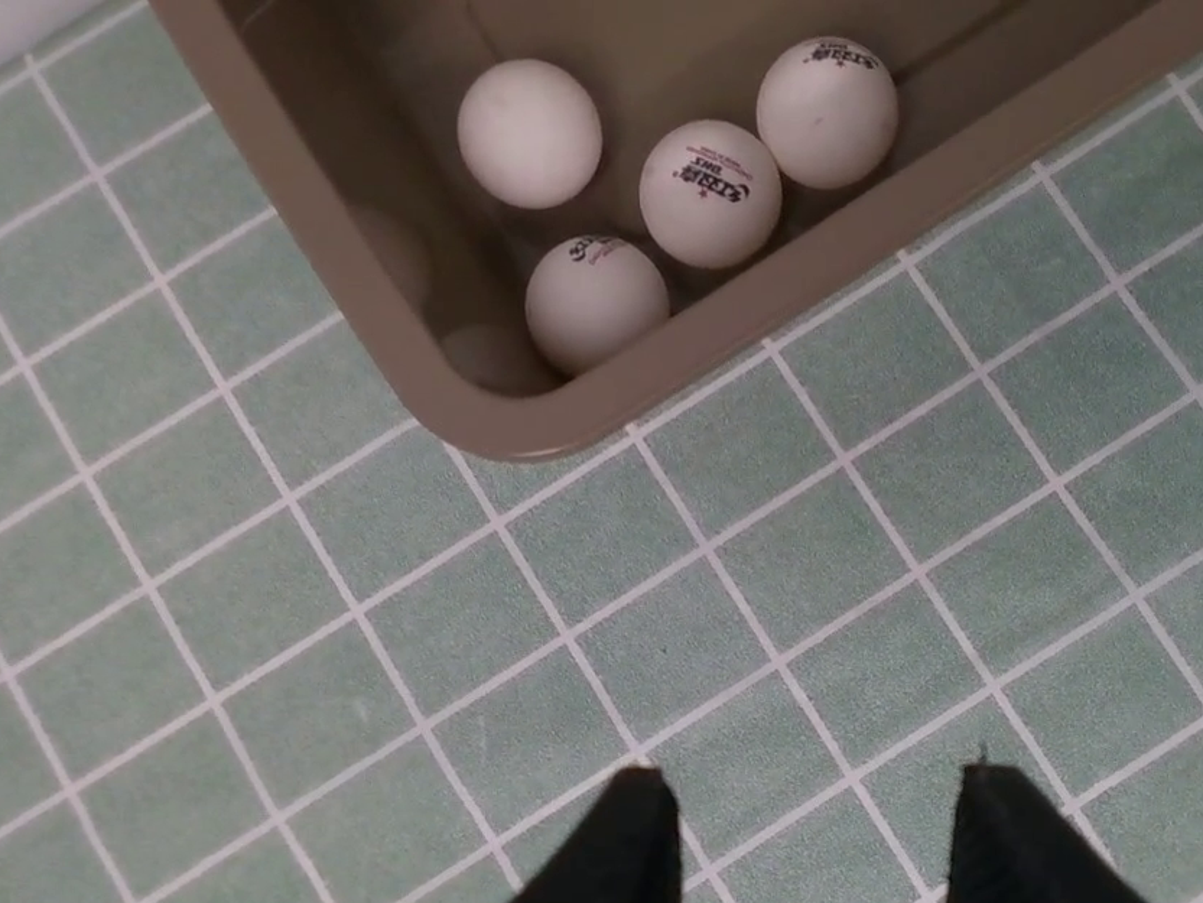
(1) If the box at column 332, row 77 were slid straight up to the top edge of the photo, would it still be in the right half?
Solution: no
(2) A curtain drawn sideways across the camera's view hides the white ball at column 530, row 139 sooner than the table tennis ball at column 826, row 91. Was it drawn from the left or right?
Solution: left
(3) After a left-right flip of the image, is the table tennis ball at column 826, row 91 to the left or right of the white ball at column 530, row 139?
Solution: left
